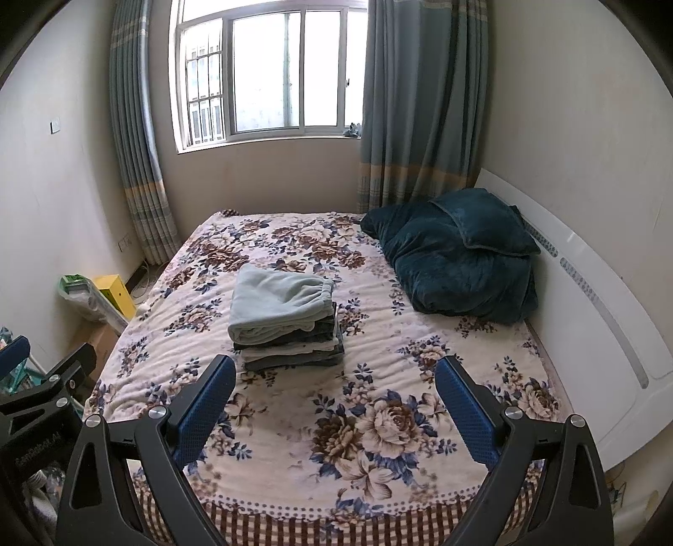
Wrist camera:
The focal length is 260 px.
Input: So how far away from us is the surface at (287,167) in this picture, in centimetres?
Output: About 178.0 centimetres
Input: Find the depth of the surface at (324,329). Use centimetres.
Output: About 77.9 centimetres
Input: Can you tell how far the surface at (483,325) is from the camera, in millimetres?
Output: About 1019 millimetres
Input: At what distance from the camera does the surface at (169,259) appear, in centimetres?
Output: About 208.0 centimetres
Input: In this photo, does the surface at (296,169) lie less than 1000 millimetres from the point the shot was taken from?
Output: No
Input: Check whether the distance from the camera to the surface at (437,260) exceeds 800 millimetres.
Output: Yes
